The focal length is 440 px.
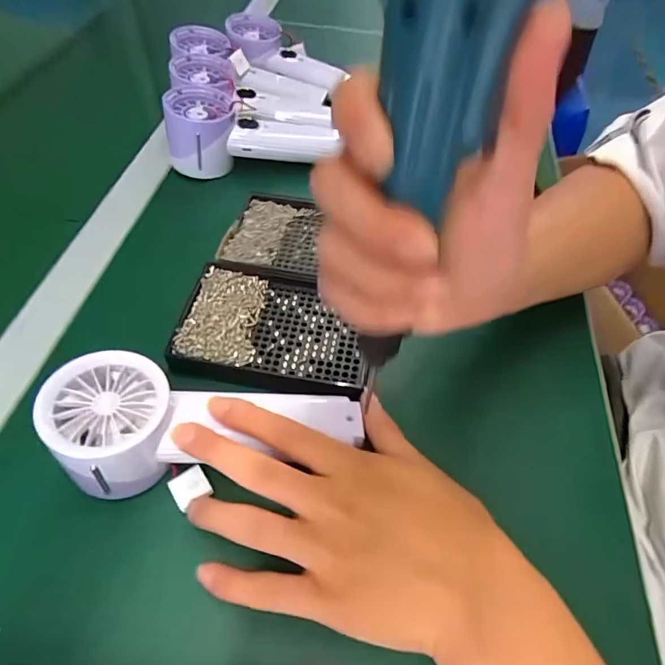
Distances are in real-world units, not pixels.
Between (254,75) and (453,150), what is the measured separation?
41.7 cm

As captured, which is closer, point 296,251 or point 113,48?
point 296,251

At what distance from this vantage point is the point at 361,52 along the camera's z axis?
716 millimetres

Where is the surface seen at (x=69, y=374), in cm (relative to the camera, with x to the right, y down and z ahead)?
(-14.3, 2.3, 24.0)

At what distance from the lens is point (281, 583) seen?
216 mm

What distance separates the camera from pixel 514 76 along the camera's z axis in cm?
14.0

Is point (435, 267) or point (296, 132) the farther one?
point (296, 132)

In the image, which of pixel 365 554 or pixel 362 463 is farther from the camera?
pixel 362 463

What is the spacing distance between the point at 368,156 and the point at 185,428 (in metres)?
0.171

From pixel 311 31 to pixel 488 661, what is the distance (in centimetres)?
77.6

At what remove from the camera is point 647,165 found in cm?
29.6

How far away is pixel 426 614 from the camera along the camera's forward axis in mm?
194

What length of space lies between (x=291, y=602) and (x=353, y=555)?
38mm

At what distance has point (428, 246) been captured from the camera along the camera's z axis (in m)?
0.167

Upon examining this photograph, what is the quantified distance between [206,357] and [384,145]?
198mm

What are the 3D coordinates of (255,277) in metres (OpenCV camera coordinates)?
(-0.059, -0.042, 0.342)

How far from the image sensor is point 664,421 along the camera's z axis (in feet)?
1.234

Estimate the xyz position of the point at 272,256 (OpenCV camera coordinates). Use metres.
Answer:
(-0.049, -0.062, 0.362)

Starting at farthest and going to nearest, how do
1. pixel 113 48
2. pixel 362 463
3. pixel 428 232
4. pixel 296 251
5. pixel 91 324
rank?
1. pixel 113 48
2. pixel 91 324
3. pixel 296 251
4. pixel 362 463
5. pixel 428 232

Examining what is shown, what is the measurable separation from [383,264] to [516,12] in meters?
0.087

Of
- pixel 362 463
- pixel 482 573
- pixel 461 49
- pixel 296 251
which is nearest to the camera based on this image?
pixel 461 49

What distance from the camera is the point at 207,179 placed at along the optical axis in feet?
1.439

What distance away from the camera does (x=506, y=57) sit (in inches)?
5.50
